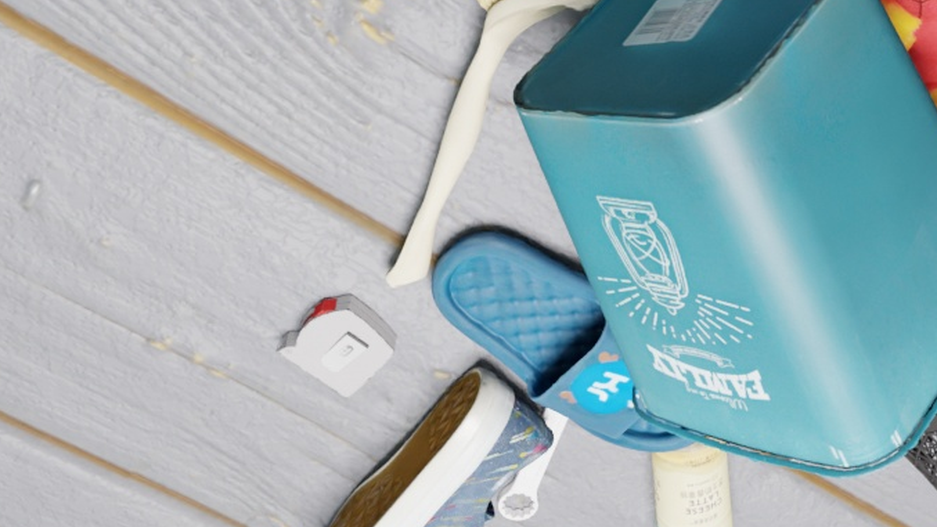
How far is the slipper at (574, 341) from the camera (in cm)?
83.3
